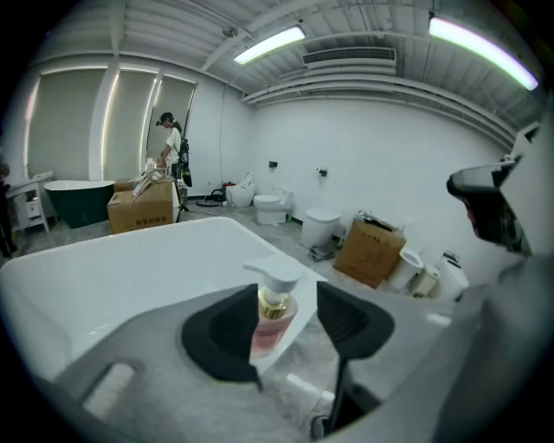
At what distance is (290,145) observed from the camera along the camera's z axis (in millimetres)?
2473

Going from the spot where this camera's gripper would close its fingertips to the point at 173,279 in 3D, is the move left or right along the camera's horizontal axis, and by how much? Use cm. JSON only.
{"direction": "left", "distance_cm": 55.7}

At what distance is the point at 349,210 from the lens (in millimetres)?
2034

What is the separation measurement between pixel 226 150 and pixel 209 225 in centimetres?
286.6

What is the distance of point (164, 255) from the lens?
49.0 cm

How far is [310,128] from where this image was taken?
2164 millimetres

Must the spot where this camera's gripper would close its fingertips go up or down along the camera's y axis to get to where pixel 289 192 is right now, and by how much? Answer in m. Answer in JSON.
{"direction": "up", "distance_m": 0.499}

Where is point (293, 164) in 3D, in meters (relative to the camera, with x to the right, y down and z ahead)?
(0.186, -1.052, 2.509)

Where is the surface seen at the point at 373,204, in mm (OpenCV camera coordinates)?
(1384, -198, 1793)

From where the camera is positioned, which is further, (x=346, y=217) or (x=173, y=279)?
(x=346, y=217)

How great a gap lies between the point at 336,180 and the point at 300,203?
80.0 cm

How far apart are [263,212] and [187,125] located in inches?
96.80

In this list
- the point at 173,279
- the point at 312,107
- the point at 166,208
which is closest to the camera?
the point at 173,279

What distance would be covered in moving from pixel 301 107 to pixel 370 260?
2.900 metres

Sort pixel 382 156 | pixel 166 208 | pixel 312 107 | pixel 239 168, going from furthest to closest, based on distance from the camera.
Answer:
pixel 239 168
pixel 312 107
pixel 382 156
pixel 166 208

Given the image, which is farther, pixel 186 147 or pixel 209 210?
pixel 209 210

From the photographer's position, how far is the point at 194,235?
61.3 cm

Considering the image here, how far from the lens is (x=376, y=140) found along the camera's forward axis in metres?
1.587

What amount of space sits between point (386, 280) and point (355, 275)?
52.9 centimetres

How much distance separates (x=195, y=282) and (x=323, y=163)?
234.9 cm

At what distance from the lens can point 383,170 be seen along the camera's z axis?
5.317ft

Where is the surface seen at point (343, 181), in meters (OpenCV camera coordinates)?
(0.979, -0.597, 2.015)

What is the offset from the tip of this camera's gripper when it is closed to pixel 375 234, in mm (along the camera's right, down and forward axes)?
(920, 116, 1062)

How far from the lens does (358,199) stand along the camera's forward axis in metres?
1.915

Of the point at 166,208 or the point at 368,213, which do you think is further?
the point at 368,213

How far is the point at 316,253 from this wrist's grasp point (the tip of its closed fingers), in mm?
1621

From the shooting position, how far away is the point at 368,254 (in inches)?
48.27
